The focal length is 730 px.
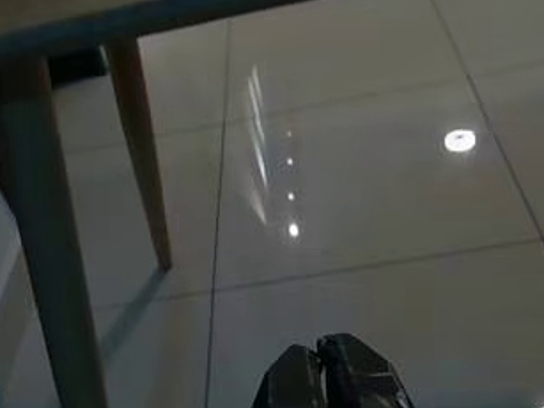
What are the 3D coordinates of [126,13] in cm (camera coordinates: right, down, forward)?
(-7.7, -10.1, 40.1)

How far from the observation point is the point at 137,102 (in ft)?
3.57

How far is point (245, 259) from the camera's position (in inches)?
50.92

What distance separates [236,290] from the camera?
1.24 m

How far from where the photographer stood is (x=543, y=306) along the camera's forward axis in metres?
1.07

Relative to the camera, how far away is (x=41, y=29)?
41.0 centimetres

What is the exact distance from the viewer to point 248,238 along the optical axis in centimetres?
133.3

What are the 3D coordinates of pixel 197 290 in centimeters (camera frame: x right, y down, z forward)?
(-12.8, 15.0, 126.3)

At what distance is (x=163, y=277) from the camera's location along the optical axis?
1306mm

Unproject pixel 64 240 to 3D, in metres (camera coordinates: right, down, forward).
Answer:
(-0.170, 0.030, 0.600)

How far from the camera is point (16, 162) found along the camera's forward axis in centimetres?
56.0

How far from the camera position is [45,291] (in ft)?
2.01
